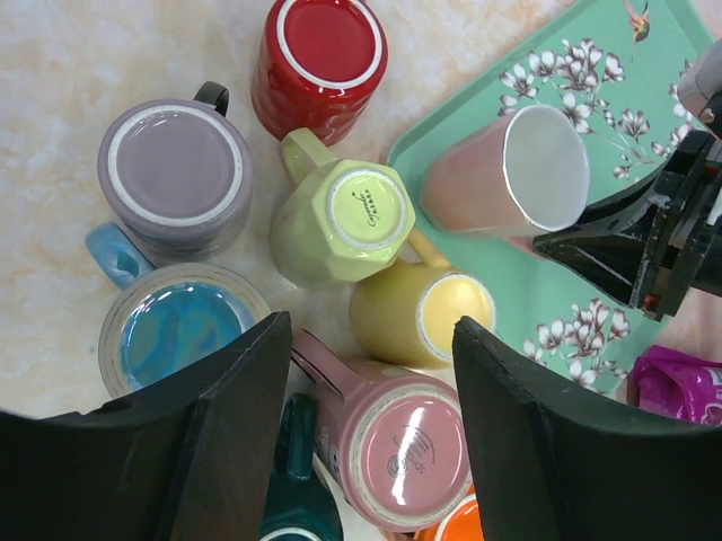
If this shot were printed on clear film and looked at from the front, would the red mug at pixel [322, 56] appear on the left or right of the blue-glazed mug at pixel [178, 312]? Right
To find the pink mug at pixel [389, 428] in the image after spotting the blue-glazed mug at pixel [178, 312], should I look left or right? Right
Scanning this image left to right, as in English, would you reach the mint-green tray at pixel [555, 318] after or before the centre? After
